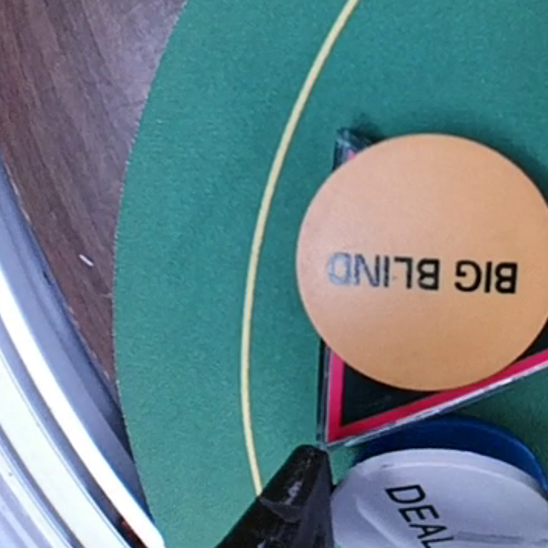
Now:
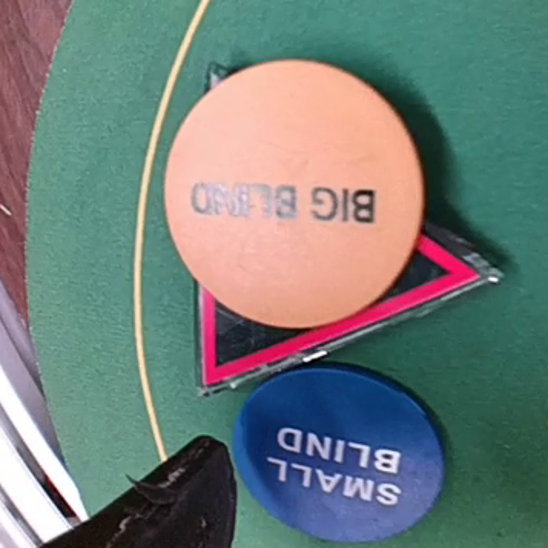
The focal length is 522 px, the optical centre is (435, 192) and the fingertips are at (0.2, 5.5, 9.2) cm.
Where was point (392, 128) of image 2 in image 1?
[533, 202]
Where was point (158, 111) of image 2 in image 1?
[271, 170]
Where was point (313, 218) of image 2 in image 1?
[457, 290]
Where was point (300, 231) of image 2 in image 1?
[442, 301]
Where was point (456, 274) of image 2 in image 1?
out of view
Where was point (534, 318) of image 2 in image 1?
out of view
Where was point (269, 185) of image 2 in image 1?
[412, 258]
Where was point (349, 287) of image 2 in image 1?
[488, 352]
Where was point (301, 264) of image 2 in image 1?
[442, 332]
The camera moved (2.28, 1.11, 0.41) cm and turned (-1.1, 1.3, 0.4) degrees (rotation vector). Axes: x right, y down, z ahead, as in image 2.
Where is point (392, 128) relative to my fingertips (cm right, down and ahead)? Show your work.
Match in image 1: (533, 202)
Lens distortion: small
Without the rotation = (533, 202) rotated by (1.1, -1.3, -0.4) degrees = (521, 191)
Disparity in x = 521 − 392 = 129 px
Pixels from centre = 521 − 435 = 86 px
Depth = (focal length × move right − pixels from centre × move ahead) ÷ disparity = (522 × 2.28 − 86 × 0.41) ÷ 129 = (1190.16 − 35.26) ÷ 129 = 1154.9 ÷ 129 = 9.0 cm
Right of the camera = (x − centre x) × depth ÷ focal length = (392 − 435) × 9.0 ÷ 522 = -0.7 cm
Down from the camera = (y − centre y) × depth ÷ focal length = (128 − 192) × 9.0 ÷ 522 = -1.1 cm
Offset = (right, down, depth) − fingertips = (-0.7, -1.1, 9.0) − (0.2, 5.5, 9.2) = (-0.9, -6.6, -0.2) cm
Is that point where the fingertips would close? no
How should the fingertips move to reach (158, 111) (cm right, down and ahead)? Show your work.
Match in image 1: (271, 170)
Lens distortion: too large to triangulate
Depth by eye ≈ 10.0 cm
Right of the camera ≈ -5.9 cm
Down from the camera ≈ -1.7 cm
Offset = (right, down, depth) − fingertips = (-5.9, -1.7, 10.0) − (0.2, 5.5, 9.2) = (-6.1, -7.2, 0.8) cm
Is that point where the fingertips would close? no
